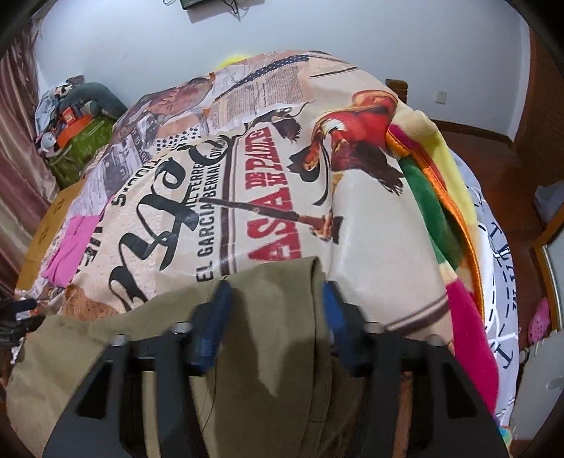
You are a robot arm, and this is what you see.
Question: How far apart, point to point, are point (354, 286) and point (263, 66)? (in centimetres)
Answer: I get 42.8 centimetres.

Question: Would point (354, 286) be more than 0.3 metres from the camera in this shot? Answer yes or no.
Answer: no

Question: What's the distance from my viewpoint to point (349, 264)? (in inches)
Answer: It's 4.8 inches away.

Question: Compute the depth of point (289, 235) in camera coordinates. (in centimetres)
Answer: Estimated at 16.5 centimetres.

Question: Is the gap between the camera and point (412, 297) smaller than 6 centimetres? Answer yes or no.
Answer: no

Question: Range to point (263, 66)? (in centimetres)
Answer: The depth is 33.7 centimetres.

